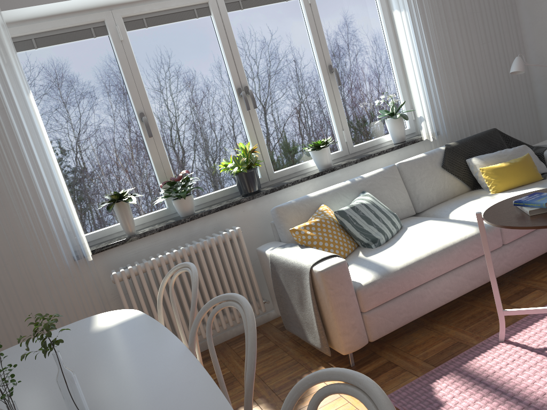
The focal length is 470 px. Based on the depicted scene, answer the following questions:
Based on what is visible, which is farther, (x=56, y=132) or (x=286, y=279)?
(x=56, y=132)

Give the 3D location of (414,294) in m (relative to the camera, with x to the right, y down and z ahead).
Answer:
(0.78, 0.45, 2.62)

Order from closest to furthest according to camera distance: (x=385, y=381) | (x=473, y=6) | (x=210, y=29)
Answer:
(x=385, y=381), (x=210, y=29), (x=473, y=6)

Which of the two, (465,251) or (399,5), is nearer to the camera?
(465,251)

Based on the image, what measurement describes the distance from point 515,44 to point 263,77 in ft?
7.74

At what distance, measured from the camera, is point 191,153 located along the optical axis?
351 cm

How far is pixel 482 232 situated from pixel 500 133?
1989 millimetres

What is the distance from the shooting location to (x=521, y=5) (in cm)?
428

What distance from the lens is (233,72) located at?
3564 millimetres

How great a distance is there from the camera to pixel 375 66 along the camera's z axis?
4082mm

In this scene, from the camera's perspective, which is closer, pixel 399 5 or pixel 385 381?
pixel 385 381

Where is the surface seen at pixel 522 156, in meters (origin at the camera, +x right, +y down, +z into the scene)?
(1.88, -0.43, 3.57)

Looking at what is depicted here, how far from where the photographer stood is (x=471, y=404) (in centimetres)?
199

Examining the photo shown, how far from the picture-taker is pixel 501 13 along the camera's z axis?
4.17m

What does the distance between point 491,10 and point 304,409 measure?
3.69 m

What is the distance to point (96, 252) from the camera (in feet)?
9.92

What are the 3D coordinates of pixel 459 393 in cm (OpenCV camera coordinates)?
(82, 79, 208)

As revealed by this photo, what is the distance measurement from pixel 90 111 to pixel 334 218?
5.93 ft

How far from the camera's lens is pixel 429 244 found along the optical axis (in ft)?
9.06

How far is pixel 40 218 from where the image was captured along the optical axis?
2.84 meters

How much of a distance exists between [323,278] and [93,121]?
6.43ft

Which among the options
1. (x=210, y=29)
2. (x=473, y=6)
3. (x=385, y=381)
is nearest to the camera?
(x=385, y=381)

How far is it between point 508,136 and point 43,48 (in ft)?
11.7
